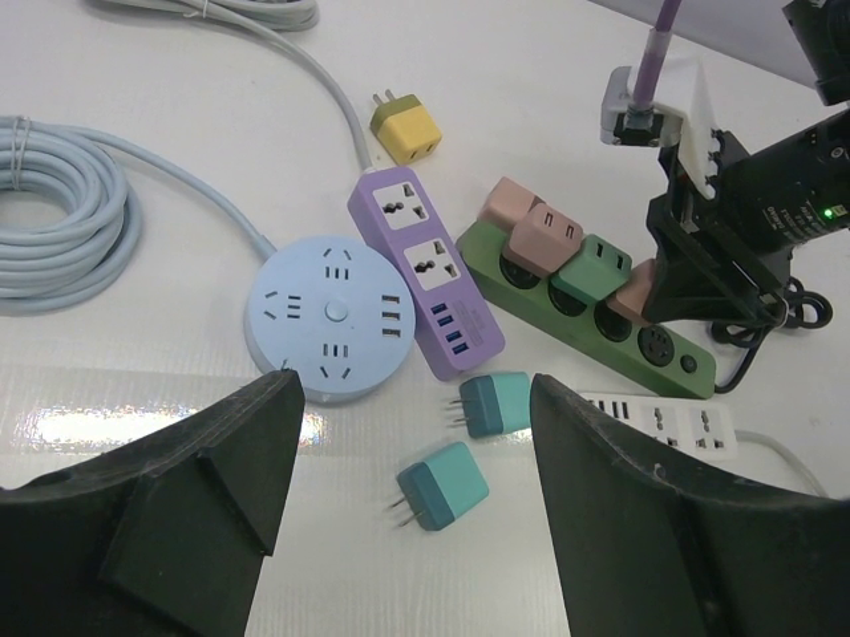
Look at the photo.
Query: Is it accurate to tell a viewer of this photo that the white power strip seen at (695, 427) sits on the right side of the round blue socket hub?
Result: Yes.
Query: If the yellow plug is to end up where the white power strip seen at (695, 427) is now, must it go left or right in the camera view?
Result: Right.
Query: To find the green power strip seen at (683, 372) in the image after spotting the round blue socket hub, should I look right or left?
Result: Right.
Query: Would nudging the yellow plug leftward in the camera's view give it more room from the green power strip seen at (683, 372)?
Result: Yes.
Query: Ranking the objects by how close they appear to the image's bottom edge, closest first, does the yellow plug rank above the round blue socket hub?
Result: No.
